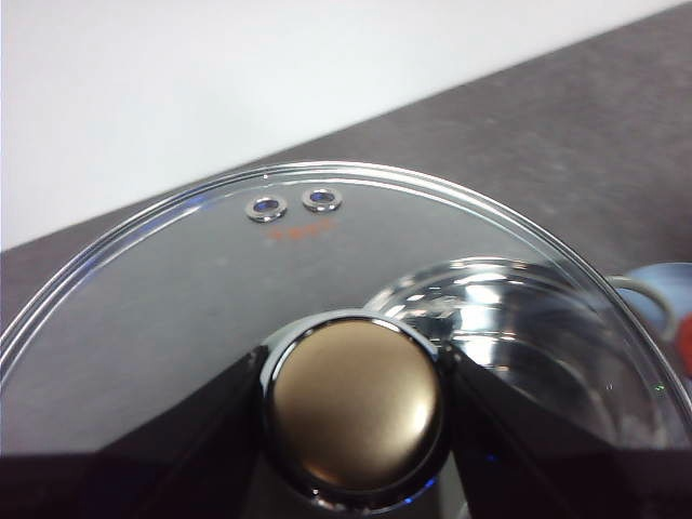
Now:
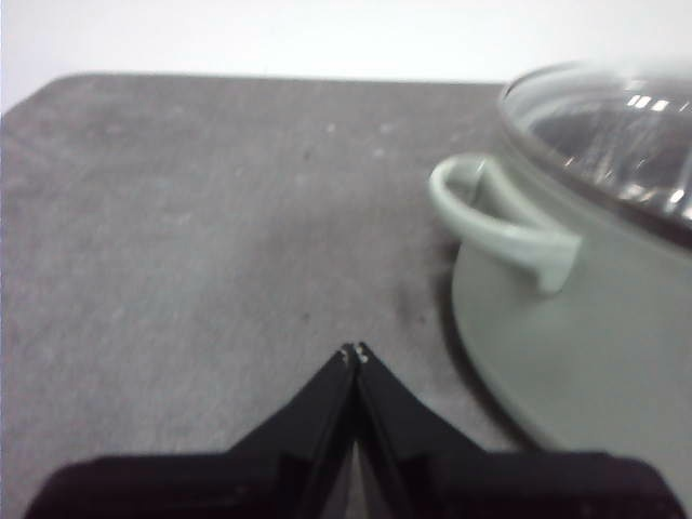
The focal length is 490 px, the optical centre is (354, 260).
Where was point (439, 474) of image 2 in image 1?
on the gripper
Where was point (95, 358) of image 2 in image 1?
out of view
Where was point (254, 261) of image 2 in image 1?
hidden
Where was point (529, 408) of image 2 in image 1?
out of view
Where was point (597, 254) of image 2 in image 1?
out of view
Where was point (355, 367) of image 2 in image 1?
on the gripper
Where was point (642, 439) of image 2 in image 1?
out of view
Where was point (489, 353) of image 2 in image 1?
out of view
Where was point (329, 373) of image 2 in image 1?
on the gripper
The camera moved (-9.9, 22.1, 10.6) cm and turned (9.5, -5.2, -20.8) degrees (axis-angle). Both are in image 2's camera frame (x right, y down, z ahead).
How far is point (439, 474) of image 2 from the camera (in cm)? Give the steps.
In image 1: it moves with the camera, so can't triangulate
Estimated depth ≈ 5.4 cm
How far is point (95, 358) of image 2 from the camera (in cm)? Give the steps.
In image 1: out of view, so can't triangulate
Estimated depth ≈ 27.6 cm
